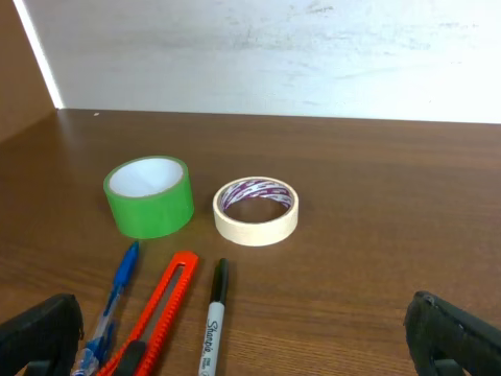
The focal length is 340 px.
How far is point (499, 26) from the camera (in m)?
0.466
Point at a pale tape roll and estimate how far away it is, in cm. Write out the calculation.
Location: (248, 234)
Opposite edges: (214, 211), (297, 211)
Size in pixels = 297 − 214 = 83 px
Physical size ≈ 8.4 cm
Depth = focal length × physical size ÷ size in pixels = 340 × 8.4 ÷ 83 = 34.4 cm
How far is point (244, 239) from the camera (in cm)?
33.4
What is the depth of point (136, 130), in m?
0.594
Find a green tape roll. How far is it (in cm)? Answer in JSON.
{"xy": [146, 184], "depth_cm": 39.3}
